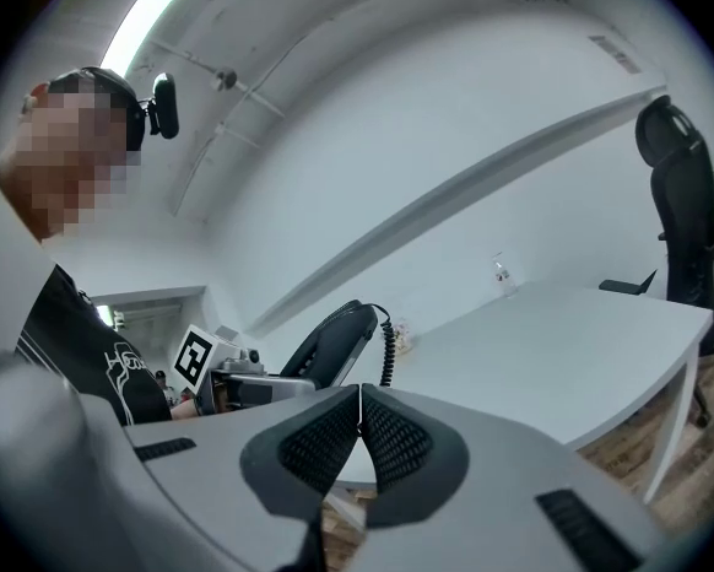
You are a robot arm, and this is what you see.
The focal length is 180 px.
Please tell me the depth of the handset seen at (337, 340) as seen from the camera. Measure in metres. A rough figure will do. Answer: ~0.19 metres
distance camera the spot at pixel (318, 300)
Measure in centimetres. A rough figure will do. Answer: ~149 centimetres
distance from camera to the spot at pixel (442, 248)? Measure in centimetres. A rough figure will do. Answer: ~106 centimetres
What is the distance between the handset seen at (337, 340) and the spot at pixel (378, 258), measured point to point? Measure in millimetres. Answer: ~1101 millimetres
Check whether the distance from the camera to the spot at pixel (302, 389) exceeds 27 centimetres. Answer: no
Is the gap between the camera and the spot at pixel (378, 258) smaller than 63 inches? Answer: yes
